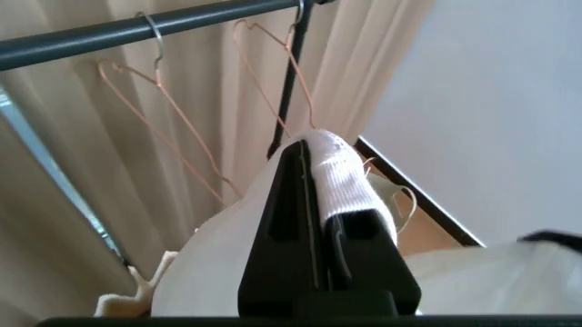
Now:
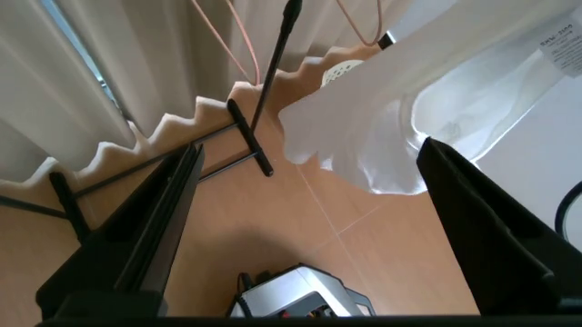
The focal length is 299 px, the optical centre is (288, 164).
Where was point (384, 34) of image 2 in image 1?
[355, 139]
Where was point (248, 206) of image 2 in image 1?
out of view
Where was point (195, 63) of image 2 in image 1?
[190, 200]
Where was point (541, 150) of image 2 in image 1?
[532, 217]
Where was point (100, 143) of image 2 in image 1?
[100, 297]
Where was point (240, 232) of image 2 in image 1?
out of view
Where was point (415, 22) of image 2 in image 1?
[379, 125]
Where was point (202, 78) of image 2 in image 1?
[198, 211]
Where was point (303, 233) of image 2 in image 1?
out of view
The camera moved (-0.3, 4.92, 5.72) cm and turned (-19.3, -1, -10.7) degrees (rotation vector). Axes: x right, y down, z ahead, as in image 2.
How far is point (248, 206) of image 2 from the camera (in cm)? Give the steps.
Match in image 1: out of view, so can't triangulate
Depth by eye ≈ 129.1 cm
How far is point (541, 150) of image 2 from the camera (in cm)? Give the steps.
Match in image 1: (532, 217)
Lens distortion: small
Without the rotation = (532, 217) rotated by (19.3, 1, 10.7) degrees = (529, 161)
Disparity in x = 529 − 541 = -12 px
Pixels from centre = 529 − 288 = 241 px
Depth = (focal length × move right − pixels from centre × move ahead) / disparity = (299 × (-0.3) − 241 × 5.72) / (-12) = (-89.7 − 1378.52) / (-12) = -1468.22 / (-12) = 122.4 cm
